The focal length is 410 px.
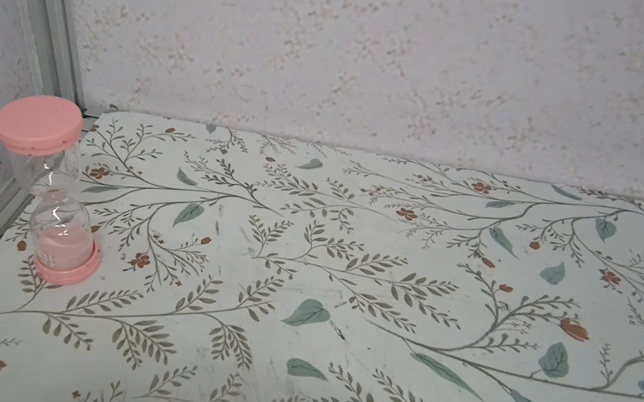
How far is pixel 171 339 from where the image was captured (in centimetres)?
21.4

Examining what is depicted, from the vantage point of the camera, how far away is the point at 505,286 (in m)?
0.316

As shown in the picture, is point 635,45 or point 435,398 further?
point 635,45

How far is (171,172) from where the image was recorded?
334 mm

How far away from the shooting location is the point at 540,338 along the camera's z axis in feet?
0.941

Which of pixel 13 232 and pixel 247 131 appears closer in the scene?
pixel 13 232

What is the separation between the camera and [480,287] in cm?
30.9

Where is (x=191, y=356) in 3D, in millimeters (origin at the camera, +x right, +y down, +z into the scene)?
(-72, 81, 210)

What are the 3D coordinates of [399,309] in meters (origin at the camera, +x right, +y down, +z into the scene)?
(0.045, 0.066, 0.275)

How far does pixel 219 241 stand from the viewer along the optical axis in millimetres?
284

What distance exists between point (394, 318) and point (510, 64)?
0.255m

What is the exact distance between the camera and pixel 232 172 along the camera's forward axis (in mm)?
351

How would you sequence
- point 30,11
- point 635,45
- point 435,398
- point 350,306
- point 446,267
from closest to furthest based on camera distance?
point 435,398 < point 350,306 < point 446,267 < point 30,11 < point 635,45

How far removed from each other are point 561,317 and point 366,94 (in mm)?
231

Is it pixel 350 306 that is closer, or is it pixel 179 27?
pixel 350 306

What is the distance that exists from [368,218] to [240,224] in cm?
10.2

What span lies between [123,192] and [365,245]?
7.46 inches

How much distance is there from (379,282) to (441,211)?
4.05 inches

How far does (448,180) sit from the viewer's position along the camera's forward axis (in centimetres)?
40.6

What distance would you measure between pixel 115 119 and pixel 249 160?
0.470 feet

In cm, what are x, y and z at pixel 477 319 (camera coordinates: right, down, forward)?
(9.2, 7.2, 28.6)

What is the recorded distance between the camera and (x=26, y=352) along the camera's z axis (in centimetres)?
18.3

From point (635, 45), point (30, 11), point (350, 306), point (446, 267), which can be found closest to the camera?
point (350, 306)
